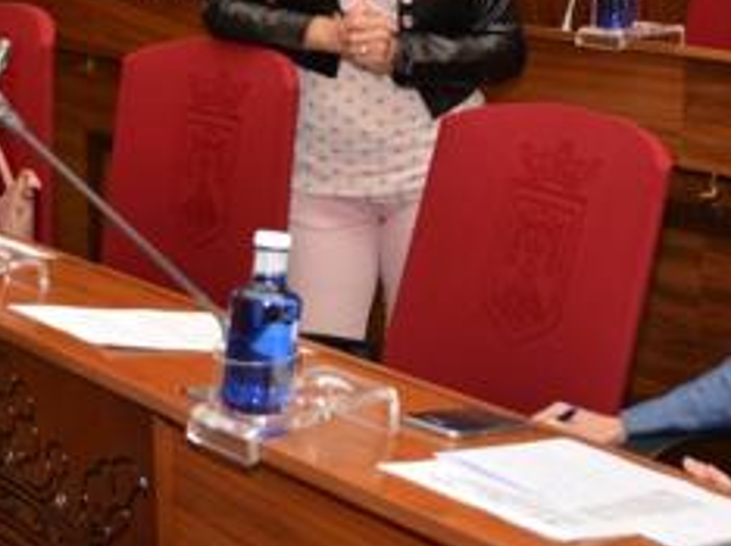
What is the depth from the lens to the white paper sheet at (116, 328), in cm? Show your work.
Opposite edges: (19, 315), (220, 323)
Real size across the view ≈ 22.0 cm
Size in pixels = √((220 − 19)² + (323 − 315)²) = 201 px
Focal length ≈ 1810 px
Distance from the camera = focal length × real size / size in pixels = 1810 × 22.0 / 201 = 198.1 cm
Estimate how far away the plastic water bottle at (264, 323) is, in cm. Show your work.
Opposite edges: (271, 229), (255, 417)
Real size across the view ≈ 17.5 cm
Size in pixels = √((271 − 255)² + (417 − 229)²) = 189 px
Distance from the camera = focal length × real size / size in pixels = 1810 × 17.5 / 189 = 167.6 cm
